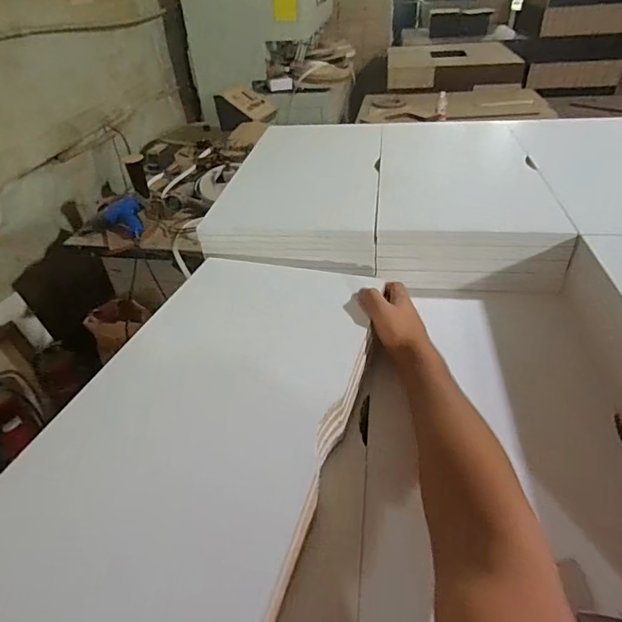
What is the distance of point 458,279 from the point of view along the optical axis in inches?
28.90

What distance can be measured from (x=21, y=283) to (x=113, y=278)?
0.50 metres

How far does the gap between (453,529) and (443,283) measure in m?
0.47

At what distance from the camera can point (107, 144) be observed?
2.38 metres

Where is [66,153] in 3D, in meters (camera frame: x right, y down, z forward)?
(-1.135, -0.732, 2.073)

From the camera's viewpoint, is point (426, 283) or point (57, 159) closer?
point (426, 283)

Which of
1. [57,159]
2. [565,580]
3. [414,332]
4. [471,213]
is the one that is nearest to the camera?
[565,580]

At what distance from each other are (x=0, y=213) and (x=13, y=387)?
2.215ft

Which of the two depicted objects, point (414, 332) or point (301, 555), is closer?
point (301, 555)

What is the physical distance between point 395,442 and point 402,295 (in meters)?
0.20

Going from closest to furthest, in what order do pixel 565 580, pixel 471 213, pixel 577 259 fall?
pixel 565 580, pixel 577 259, pixel 471 213

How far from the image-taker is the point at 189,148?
2.34 metres

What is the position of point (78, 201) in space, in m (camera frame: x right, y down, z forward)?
(-1.130, -0.530, 2.164)

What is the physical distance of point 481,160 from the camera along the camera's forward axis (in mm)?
955

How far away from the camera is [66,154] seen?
2.07m

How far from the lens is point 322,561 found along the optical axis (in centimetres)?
42.3

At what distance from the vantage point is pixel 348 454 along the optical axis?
512mm

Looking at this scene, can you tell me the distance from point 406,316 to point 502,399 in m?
0.16

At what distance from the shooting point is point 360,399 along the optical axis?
22.77 inches

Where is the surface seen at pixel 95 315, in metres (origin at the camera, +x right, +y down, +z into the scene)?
(-0.842, 0.017, 1.743)

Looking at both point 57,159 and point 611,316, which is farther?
point 57,159

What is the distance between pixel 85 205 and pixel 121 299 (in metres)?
0.72

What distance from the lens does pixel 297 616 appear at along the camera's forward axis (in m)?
0.39
